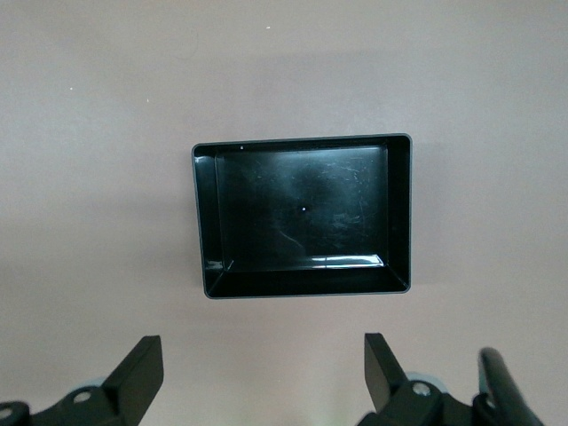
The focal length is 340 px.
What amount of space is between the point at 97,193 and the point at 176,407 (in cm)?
45.4

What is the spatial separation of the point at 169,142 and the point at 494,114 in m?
0.562

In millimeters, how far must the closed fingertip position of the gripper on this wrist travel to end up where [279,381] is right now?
572

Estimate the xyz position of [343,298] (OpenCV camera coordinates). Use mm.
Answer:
(106, 157, 640)

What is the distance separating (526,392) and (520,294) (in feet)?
0.652

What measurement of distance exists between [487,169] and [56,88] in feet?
2.533

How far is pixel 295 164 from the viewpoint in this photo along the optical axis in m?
0.604

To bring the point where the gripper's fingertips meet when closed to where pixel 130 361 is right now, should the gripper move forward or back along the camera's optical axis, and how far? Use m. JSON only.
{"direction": "back", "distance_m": 0.039}

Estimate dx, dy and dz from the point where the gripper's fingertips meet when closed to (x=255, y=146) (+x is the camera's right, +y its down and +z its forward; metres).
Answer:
(-0.042, -0.175, 0.425)

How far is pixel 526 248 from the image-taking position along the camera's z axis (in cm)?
60.6

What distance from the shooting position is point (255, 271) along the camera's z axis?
0.638 meters

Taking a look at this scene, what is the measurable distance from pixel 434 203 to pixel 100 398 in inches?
23.53

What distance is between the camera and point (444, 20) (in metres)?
0.557

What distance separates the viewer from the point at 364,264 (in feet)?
2.053

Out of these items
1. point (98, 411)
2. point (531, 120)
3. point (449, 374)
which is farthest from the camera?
point (449, 374)

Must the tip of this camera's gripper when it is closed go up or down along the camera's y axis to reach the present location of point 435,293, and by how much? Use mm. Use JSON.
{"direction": "down", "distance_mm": 85}

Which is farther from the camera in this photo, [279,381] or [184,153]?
[279,381]

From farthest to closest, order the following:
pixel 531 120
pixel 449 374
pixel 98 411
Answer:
pixel 449 374
pixel 531 120
pixel 98 411

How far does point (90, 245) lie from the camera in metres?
0.648

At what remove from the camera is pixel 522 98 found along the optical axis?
56.8 centimetres

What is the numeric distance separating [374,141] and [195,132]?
1.008 ft

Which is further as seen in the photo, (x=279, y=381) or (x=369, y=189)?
(x=279, y=381)

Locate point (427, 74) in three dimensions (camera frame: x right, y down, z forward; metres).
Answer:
(0.236, -0.234, 0.571)

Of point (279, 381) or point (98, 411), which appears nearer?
point (98, 411)

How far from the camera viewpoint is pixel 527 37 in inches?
21.79

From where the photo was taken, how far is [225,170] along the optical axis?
0.612m

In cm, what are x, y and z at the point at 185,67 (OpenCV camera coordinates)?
(-17.5, -25.3, 58.9)
